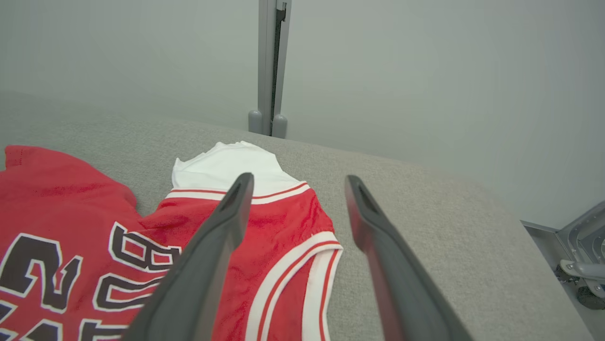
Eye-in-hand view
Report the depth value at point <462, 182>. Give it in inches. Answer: About 13.9 in.
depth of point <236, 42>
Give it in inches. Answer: About 20.4 in.
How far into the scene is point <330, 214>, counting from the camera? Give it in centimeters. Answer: About 25.9 cm.
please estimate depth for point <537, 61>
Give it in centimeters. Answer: About 44.1 cm.
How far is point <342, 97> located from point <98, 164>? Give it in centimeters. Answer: About 48.6 cm.
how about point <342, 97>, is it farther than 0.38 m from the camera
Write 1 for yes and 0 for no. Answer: 1
